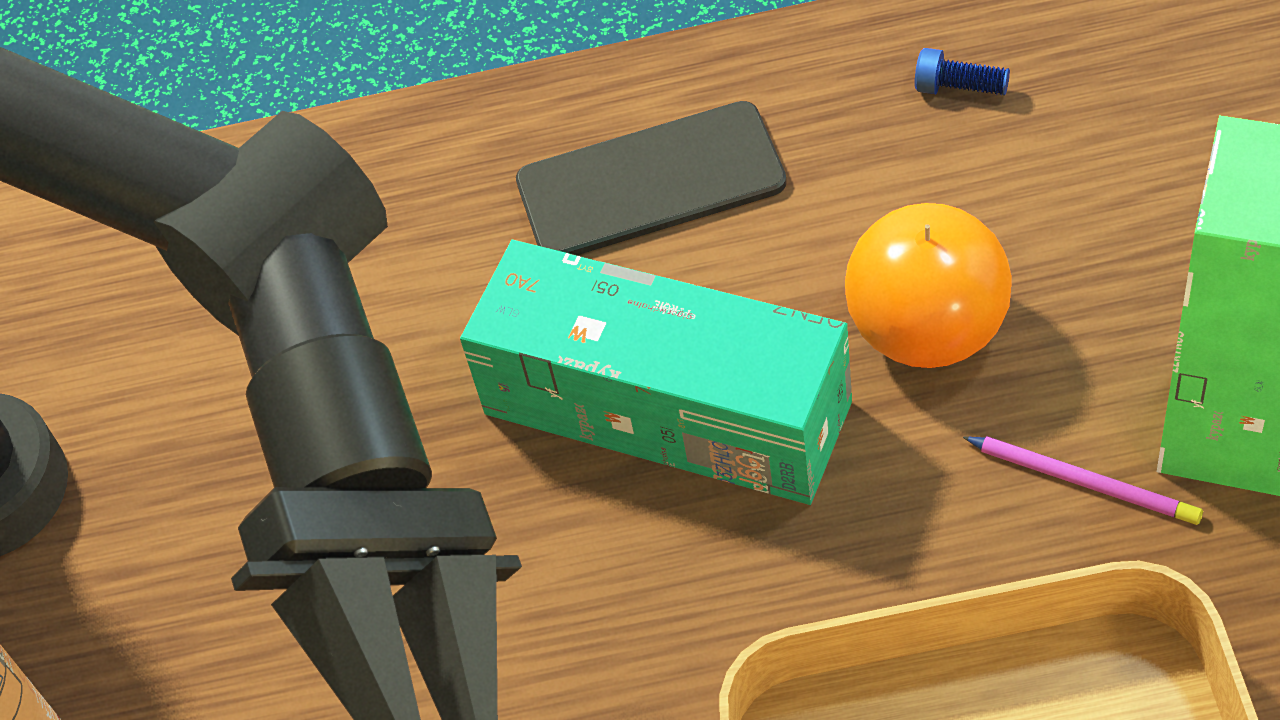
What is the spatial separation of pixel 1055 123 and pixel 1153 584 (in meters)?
0.310

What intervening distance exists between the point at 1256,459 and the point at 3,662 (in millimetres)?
581

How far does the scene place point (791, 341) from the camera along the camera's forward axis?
1013 millimetres

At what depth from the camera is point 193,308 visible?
1159 mm

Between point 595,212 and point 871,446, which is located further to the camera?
point 595,212

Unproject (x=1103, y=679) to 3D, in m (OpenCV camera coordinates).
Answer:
(0.213, 0.147, 0.968)

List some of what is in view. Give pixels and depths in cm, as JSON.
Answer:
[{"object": "phone", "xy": [651, 179], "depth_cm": 116.2}, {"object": "box", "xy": [661, 369], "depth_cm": 101.3}]

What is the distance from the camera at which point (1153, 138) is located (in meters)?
1.147

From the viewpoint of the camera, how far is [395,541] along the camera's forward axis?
0.795 m

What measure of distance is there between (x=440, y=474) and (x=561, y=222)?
0.164m

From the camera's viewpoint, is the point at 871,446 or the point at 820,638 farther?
the point at 871,446

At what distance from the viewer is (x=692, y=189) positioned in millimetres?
1154

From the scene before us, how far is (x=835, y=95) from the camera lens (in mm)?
1192

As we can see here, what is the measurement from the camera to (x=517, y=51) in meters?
2.383

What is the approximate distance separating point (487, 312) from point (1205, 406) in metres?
0.348

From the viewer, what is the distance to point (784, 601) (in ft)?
3.325

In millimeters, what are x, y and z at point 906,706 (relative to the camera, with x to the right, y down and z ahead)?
(123, 160, 972)

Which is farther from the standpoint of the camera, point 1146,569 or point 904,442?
point 904,442
